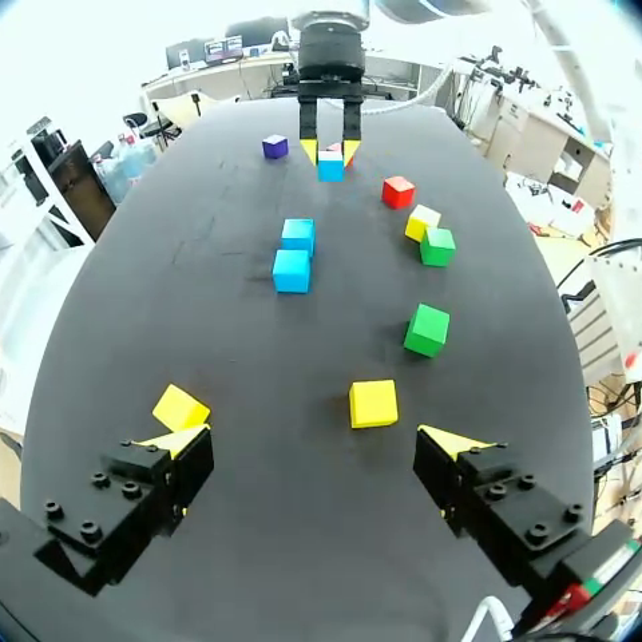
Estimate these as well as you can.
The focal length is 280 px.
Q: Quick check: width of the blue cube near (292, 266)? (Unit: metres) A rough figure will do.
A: about 0.03 m
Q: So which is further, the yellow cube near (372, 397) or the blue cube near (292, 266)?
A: the blue cube
